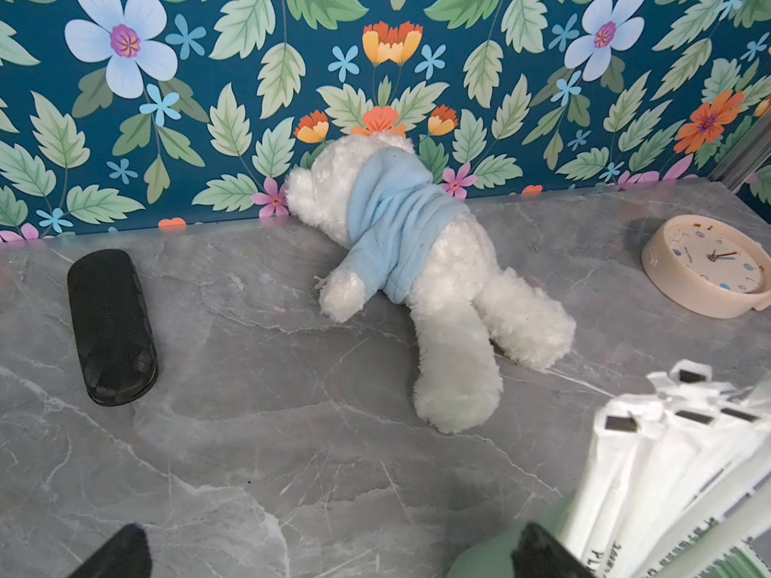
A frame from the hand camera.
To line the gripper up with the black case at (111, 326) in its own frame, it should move 20 centimetres left and 8 centimetres down.
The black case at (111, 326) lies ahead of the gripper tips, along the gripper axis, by 26 centimetres.
